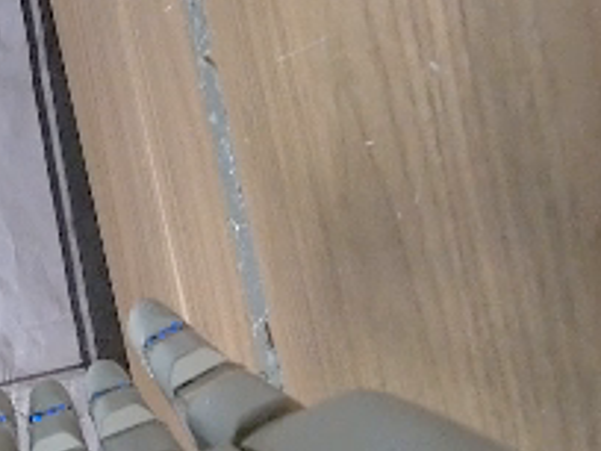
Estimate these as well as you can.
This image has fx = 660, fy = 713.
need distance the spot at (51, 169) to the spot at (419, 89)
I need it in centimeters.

39.8

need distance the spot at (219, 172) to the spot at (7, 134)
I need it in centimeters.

28.1

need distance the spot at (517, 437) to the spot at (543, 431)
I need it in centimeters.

0.9

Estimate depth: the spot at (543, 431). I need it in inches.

7.3

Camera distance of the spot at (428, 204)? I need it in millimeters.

207

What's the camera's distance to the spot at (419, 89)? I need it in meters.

0.203

